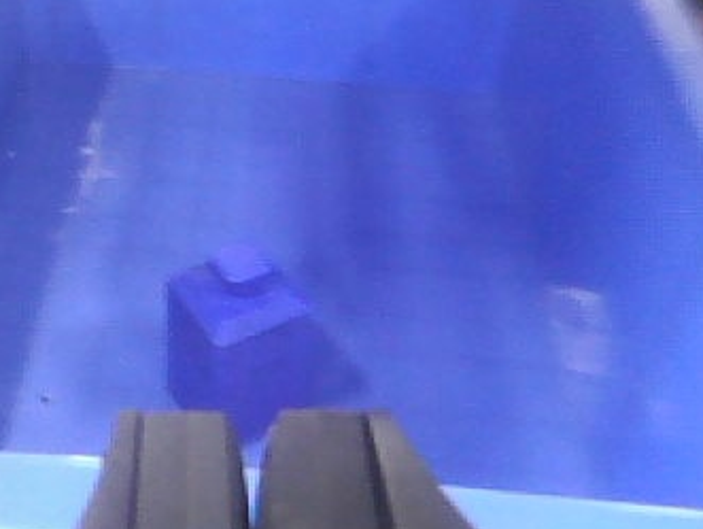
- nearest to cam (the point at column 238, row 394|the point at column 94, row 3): the point at column 238, row 394
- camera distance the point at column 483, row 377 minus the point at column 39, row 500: 25.9 centimetres
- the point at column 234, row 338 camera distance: 41.0 centimetres
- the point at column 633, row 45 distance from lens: 45.3 centimetres
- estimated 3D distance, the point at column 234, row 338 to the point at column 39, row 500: 17.8 centimetres
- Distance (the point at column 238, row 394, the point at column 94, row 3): 33.0 centimetres
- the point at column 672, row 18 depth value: 43.7 centimetres
